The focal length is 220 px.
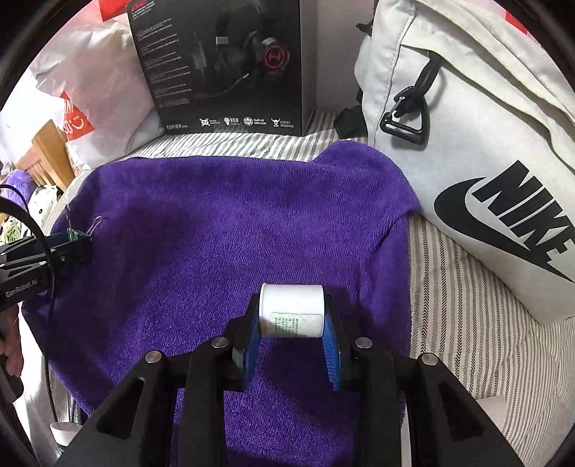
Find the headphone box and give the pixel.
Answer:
(223, 65)

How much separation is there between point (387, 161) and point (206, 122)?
0.23 meters

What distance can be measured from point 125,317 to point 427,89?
254 millimetres

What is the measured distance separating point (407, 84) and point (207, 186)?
168mm

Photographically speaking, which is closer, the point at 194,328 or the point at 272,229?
the point at 194,328

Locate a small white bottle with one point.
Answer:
(292, 309)

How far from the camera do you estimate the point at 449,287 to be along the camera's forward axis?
132 mm

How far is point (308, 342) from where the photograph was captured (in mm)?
116

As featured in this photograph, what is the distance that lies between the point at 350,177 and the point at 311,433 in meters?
0.16

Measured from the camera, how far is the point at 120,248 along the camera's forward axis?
157mm

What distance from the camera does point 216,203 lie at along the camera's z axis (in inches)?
6.74

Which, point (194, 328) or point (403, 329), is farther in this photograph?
point (194, 328)

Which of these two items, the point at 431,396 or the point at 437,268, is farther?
the point at 437,268

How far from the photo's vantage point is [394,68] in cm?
10.1

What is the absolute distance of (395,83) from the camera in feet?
0.35

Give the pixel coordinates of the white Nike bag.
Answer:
[485,180]

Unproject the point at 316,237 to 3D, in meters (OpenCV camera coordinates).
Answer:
(0.017, -0.005, 0.151)

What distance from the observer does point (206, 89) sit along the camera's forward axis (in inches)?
7.75

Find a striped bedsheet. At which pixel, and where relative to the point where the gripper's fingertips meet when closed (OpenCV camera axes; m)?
(460, 287), offset (0.127, -0.004, 0.002)

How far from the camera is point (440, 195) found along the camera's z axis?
12.7 cm

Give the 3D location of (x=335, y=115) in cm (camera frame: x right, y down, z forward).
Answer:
(6.0, -17.9, 26.6)
